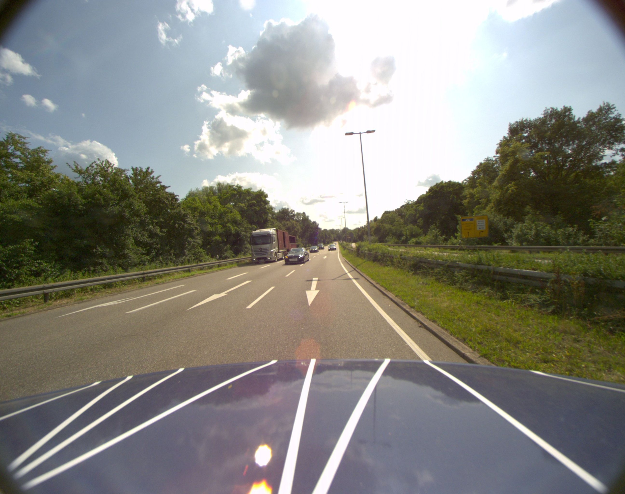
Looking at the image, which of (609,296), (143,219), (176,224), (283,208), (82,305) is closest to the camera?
(609,296)

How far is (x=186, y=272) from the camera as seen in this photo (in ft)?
53.3

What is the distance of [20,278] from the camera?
8.84 m

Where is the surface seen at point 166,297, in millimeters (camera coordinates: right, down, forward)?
(-5764, 1877, 8602)

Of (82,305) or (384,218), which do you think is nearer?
(82,305)

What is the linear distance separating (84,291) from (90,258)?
4691 millimetres

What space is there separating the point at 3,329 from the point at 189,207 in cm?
2403

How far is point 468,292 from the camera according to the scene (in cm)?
550

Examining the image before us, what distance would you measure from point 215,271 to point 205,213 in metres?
14.4

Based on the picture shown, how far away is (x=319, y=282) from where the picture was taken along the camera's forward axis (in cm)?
993

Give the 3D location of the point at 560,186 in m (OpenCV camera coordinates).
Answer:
(27.30, -6.97, 24.28)

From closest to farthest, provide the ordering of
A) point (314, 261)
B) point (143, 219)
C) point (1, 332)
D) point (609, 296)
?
1. point (609, 296)
2. point (1, 332)
3. point (143, 219)
4. point (314, 261)

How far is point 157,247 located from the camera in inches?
676

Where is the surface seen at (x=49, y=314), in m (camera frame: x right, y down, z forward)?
(-8.41, 2.08, 6.97)

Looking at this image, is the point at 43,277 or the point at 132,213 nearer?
the point at 43,277

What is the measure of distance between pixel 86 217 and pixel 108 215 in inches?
35.5

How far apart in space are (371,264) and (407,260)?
5826 mm

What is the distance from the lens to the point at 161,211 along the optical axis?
62.6 feet

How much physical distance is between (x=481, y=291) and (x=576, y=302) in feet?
7.05

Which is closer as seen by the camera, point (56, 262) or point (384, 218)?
point (56, 262)

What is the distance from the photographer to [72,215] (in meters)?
11.0

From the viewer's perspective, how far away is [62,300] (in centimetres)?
860

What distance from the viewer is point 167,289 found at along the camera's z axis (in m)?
10.8
